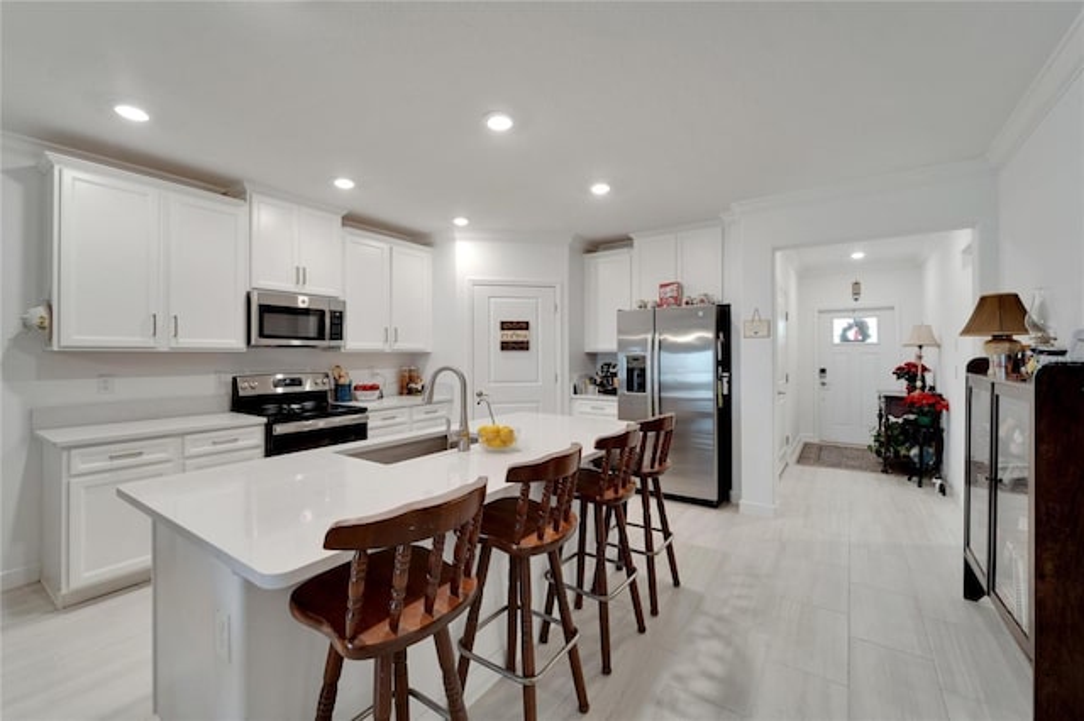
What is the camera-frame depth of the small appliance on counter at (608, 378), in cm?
500.4
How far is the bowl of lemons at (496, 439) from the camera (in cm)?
203.7
